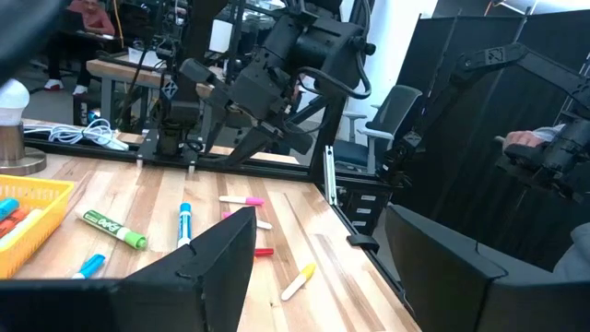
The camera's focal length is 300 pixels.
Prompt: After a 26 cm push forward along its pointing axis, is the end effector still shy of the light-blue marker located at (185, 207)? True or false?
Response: true

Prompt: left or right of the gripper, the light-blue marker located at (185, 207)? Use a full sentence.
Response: With respect to the fingers, the light-blue marker located at (185, 207) is located on the left.

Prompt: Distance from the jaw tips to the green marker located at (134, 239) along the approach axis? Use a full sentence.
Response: Moving straight along its axis, the tool tip reaches the level of the green marker located at (134, 239) after 24.9 cm.

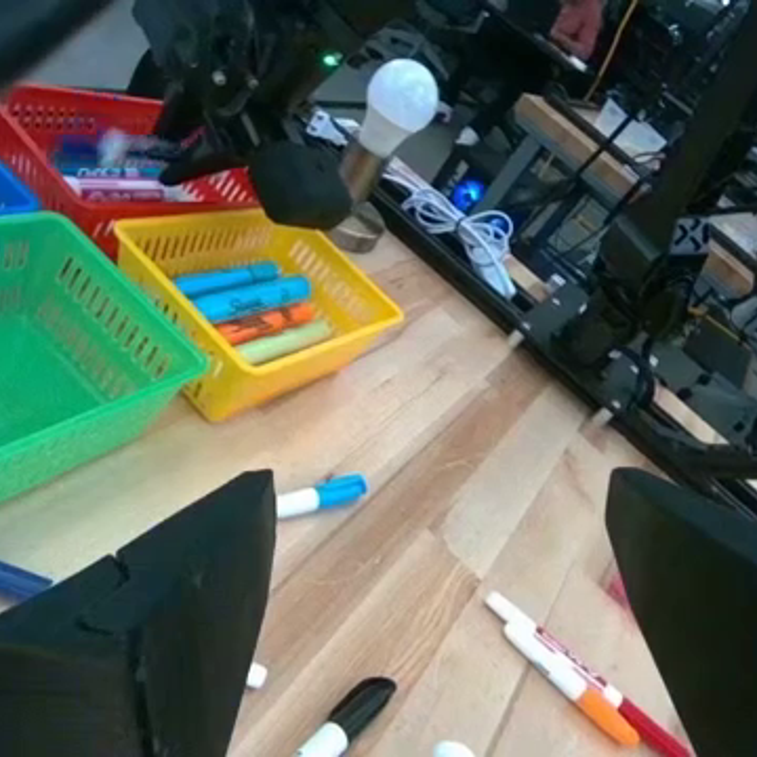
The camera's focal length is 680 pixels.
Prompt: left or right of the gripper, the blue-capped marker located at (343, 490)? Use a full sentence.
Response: With respect to the fingers, the blue-capped marker located at (343, 490) is located on the left.

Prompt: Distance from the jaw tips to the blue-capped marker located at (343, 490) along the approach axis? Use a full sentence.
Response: Moving straight along its axis, the tool tip reaches the level of the blue-capped marker located at (343, 490) after 22.6 cm.

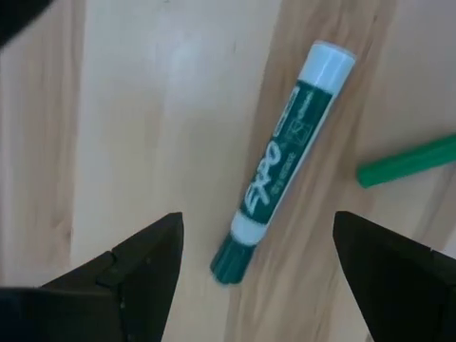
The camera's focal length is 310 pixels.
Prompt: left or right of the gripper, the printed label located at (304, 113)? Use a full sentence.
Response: With respect to the fingers, the printed label located at (304, 113) is located on the right.

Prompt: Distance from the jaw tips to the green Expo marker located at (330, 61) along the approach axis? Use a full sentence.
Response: Moving straight along its axis, the tool tip reaches the level of the green Expo marker located at (330, 61) after 2.9 cm.

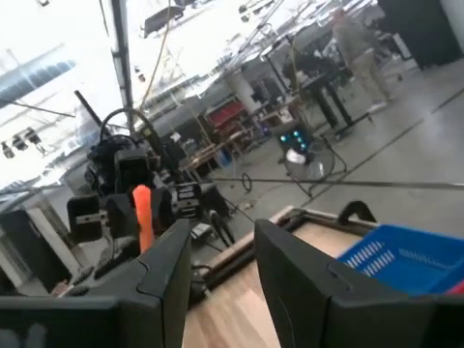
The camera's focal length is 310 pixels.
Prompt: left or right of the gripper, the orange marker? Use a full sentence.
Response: With respect to the fingers, the orange marker is located on the left.

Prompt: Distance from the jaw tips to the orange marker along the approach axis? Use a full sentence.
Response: Moving straight along its axis, the tool tip reaches the level of the orange marker after 22.6 cm.

